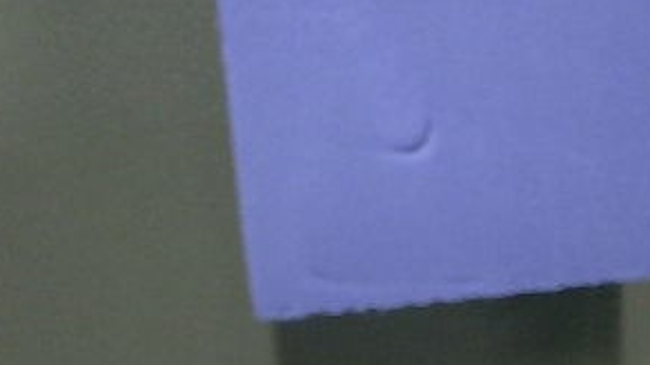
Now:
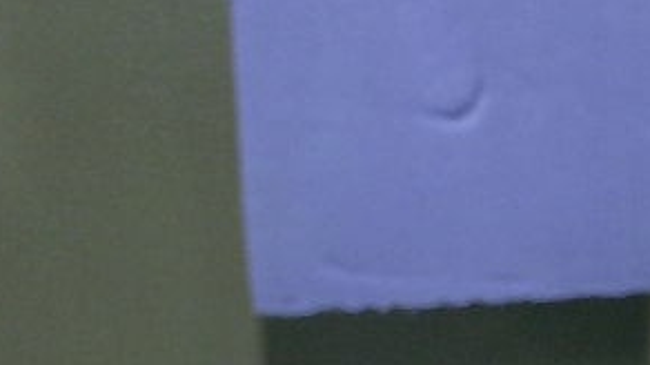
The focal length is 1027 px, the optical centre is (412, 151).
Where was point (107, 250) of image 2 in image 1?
[139, 278]
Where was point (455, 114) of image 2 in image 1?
[411, 148]
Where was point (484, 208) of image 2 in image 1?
[438, 223]
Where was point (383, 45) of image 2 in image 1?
[349, 96]
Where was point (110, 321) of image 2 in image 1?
[144, 340]
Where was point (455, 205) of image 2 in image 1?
[415, 222]
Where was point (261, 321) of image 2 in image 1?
[272, 327]
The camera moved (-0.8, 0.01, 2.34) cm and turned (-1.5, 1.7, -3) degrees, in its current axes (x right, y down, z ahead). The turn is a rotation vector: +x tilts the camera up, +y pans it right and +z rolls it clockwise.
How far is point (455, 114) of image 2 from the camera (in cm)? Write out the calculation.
In image 1: (411, 148)
Lens distortion: small
Corrected for the turn = (411, 148) rotated by (1.5, -1.7, 3) degrees = (381, 120)
Shift in x = 381 - 455 = -74 px
Pixels from centre = 381 - 412 = -31 px
Depth = (focal length · move right - pixels from centre · move ahead) / shift = (1027 · (-0.8) - (-31) · 2.34) / (-74) = (-821.6 - (-72.54)) / (-74) = -749.06 / (-74) = 10.1 cm
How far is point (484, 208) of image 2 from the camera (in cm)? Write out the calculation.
In image 1: (438, 223)
Lens distortion: small
Corrected for the turn = (438, 223) rotated by (1.5, -1.7, 3) degrees = (404, 196)
Shift in x = 404 - 484 = -80 px
Pixels from centre = 404 - 412 = -8 px
Depth = (focal length · move right - pixels from centre · move ahead) / shift = (1027 · (-0.8) - (-8) · 2.34) / (-80) = (-821.6 - (-18.72)) / (-80) = -802.88 / (-80) = 10.0 cm
